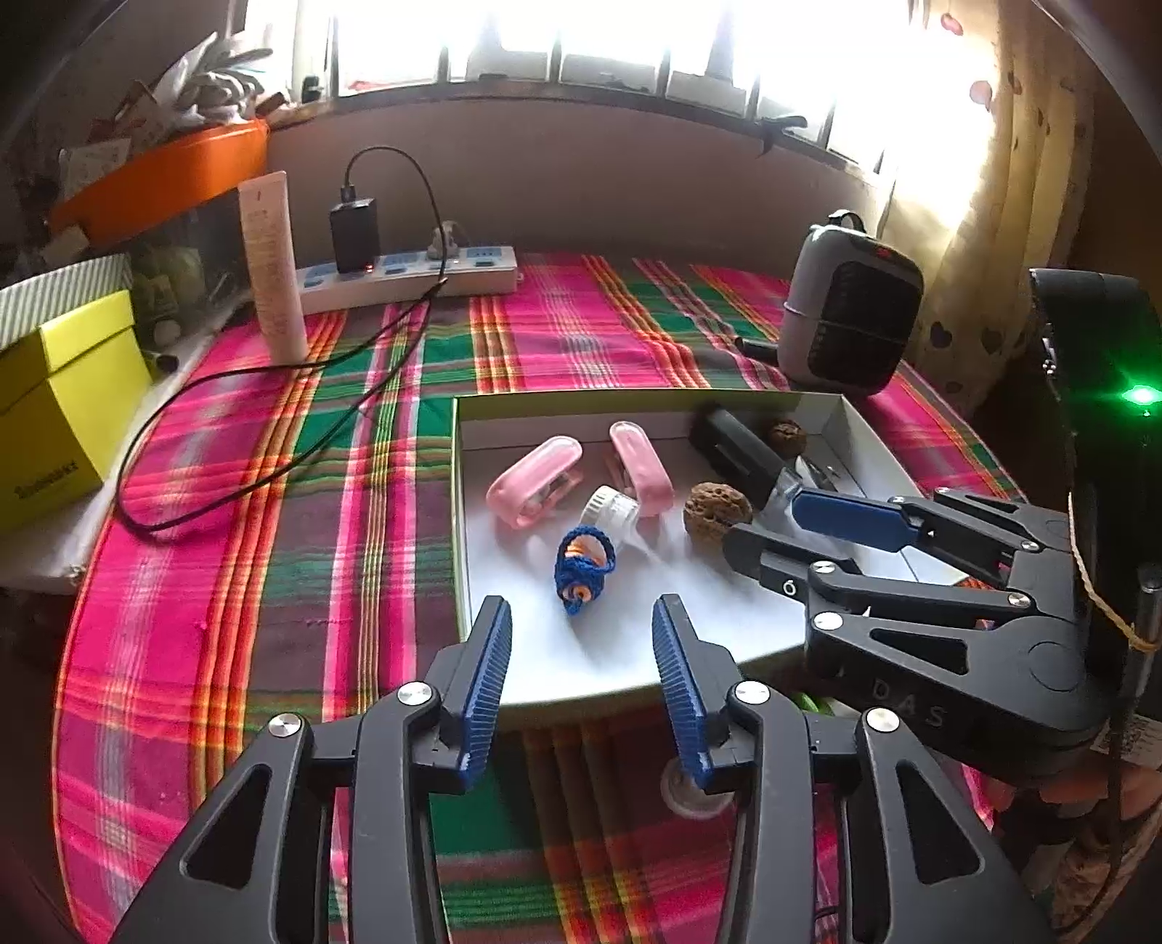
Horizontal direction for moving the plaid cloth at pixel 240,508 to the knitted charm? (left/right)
Right.

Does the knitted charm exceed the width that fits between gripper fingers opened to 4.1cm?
No.

